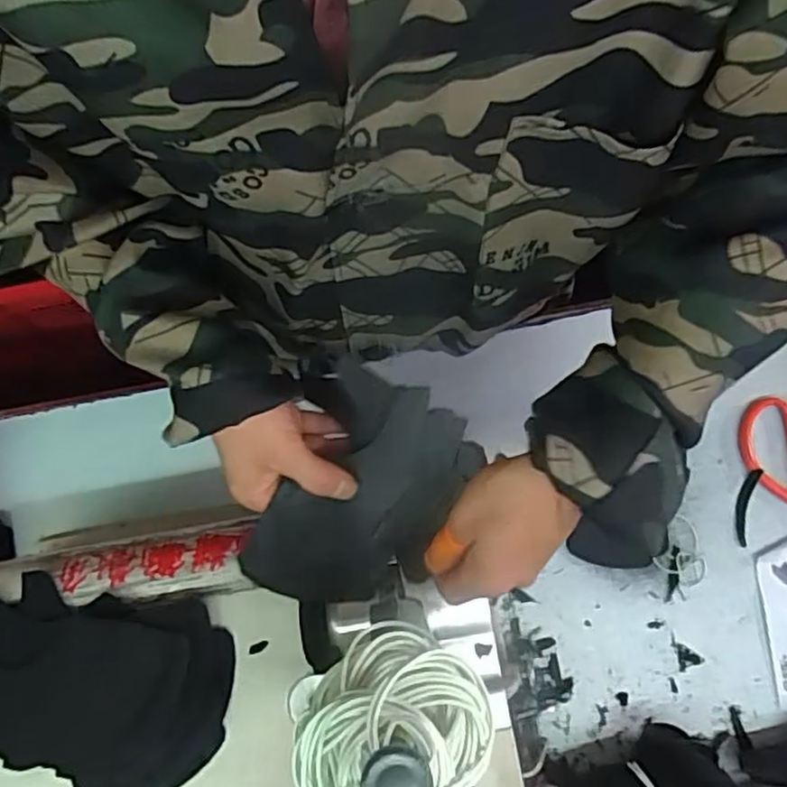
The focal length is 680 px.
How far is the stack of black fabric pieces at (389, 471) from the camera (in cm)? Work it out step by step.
Opposite edges: (357, 359), (274, 593)
Actual size ≈ 15.8 cm
Apparent size = √((357 − 274)² + (593 − 359)²) = 248 px
Distance = focal length × actual size / apparent size = 680 × 15.8 / 248 = 43.3 cm
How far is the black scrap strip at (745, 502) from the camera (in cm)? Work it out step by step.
Opposite edges: (757, 468), (739, 546)
Actual size ≈ 6.9 cm
Apparent size = √((757 − 739)² + (546 − 468)²) = 80 px
Distance = focal length × actual size / apparent size = 680 × 6.9 / 80 = 58.6 cm
